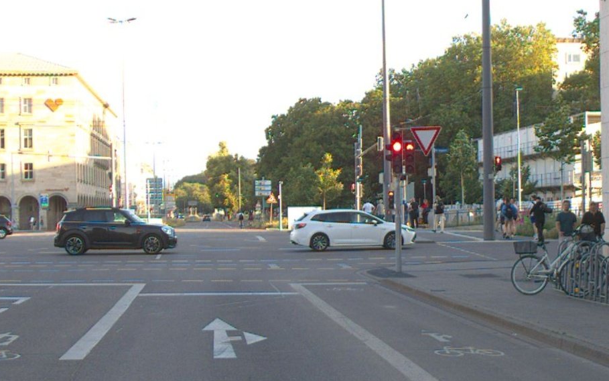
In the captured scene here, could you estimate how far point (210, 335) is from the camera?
14.1 m

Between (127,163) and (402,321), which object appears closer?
(402,321)

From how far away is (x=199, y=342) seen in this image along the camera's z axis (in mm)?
13309

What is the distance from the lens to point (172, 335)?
46.2ft

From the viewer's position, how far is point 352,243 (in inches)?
1544

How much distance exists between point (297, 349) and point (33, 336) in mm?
3725

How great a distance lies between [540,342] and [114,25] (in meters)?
67.5

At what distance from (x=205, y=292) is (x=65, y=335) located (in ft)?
27.7

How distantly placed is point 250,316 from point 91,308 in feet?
10.8

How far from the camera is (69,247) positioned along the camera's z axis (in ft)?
126

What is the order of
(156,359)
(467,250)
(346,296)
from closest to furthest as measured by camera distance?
(156,359) → (346,296) → (467,250)

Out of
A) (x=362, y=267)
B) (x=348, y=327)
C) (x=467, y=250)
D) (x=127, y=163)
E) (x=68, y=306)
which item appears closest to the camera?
(x=348, y=327)

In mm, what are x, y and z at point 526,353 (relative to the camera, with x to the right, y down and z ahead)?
(2527, 1764, 12140)

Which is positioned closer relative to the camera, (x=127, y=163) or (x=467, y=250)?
(x=467, y=250)

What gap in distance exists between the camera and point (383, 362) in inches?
448

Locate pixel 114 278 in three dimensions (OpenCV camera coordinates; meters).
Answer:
(-4.73, 2.10, 27.28)

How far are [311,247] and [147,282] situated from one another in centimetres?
1405

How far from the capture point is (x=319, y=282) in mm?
25724

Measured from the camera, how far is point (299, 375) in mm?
10367

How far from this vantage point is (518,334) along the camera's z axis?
46.5 ft

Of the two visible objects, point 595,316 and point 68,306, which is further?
point 68,306

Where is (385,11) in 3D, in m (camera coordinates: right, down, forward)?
(4.91, -10.30, 65.56)

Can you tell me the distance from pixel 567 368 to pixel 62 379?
496 centimetres
